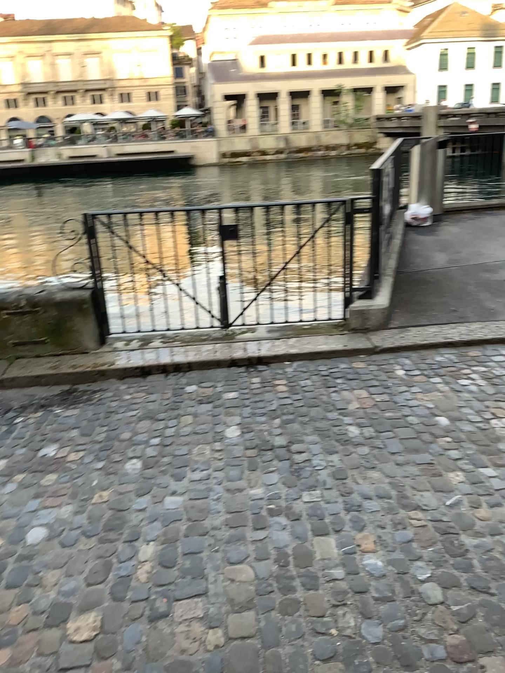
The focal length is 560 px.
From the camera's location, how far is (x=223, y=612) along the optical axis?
187cm

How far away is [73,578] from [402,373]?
241 centimetres

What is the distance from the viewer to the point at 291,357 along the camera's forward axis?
4148 millimetres

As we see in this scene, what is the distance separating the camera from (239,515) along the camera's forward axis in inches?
93.4

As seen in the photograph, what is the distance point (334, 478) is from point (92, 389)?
2000mm

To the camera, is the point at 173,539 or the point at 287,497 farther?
the point at 287,497

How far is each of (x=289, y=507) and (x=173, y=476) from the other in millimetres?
628

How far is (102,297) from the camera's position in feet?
14.7

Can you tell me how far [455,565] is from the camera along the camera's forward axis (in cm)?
201

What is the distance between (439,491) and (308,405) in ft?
3.58

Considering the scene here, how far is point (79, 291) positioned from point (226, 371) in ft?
4.31

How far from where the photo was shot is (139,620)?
186 cm

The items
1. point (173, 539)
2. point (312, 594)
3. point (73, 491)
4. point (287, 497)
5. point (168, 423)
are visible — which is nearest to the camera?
point (312, 594)

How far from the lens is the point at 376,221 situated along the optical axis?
4512 mm

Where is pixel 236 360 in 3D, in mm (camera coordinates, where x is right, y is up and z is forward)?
(-124, -189, 4141)

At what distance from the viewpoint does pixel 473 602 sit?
184cm

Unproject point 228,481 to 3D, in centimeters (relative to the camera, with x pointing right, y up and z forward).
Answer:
(-12, -69, 263)

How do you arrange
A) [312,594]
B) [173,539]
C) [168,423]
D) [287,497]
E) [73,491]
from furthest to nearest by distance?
[168,423] > [73,491] > [287,497] > [173,539] > [312,594]

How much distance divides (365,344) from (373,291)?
0.62m

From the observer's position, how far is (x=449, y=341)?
4.13 metres

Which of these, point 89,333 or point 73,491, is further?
point 89,333

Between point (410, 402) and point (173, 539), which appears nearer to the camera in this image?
point (173, 539)

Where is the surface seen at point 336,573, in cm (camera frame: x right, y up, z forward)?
(30, -85, 200)
